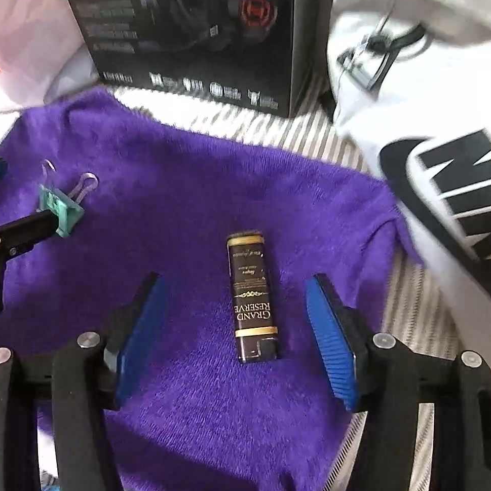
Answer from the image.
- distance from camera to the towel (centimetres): 21.7
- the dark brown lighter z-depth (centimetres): 16.7
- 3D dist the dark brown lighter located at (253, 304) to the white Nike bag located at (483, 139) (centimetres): 14.5
